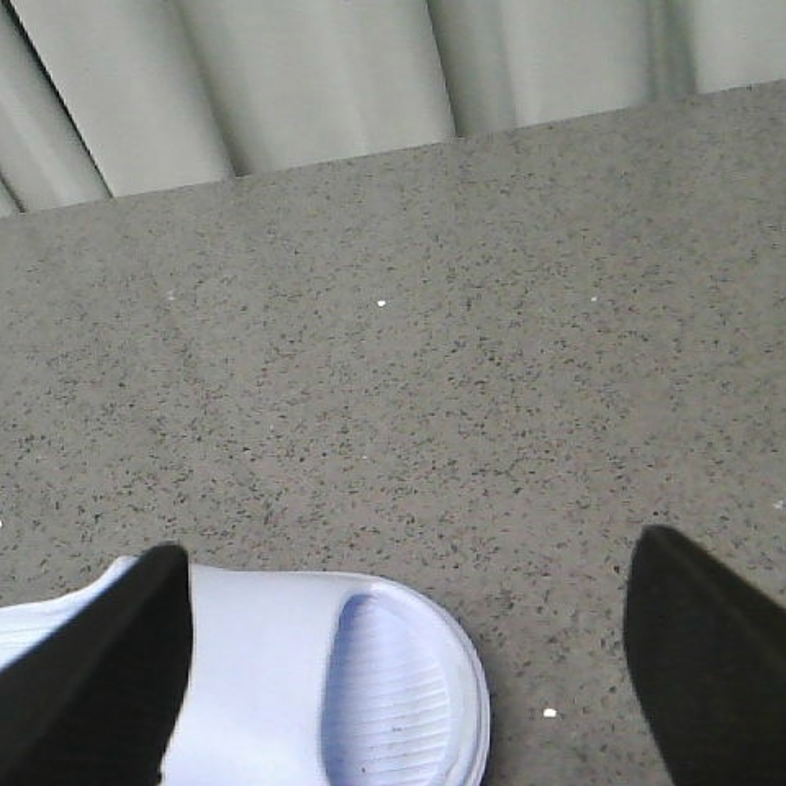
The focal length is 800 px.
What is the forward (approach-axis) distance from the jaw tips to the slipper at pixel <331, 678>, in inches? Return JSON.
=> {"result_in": 4.3}
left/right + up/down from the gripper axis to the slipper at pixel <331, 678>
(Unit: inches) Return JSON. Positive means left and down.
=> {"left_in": 1.0, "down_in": 4.3}
